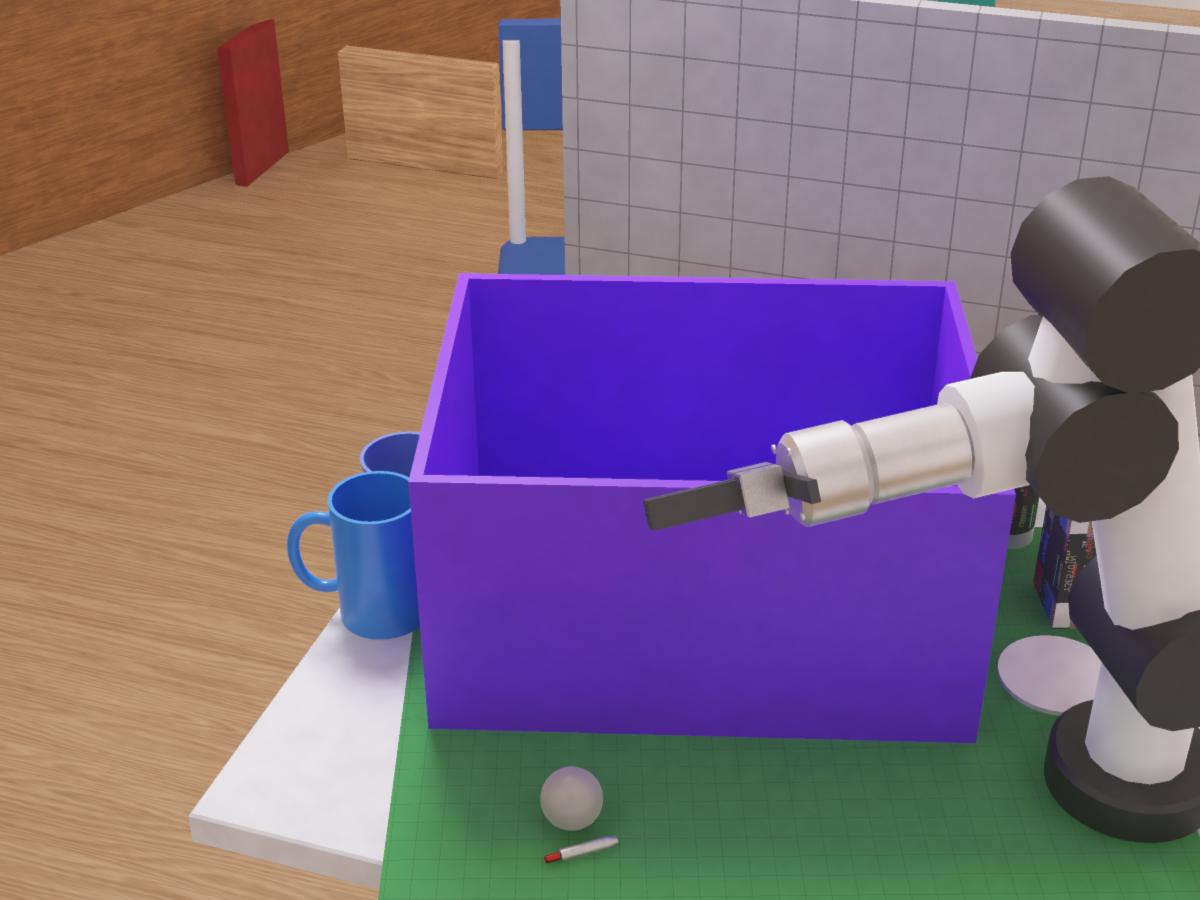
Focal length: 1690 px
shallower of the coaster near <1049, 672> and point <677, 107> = the coaster near <1049, 672>
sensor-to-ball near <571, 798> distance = 113 cm
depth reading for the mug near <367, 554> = 129 cm
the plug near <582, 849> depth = 113 cm
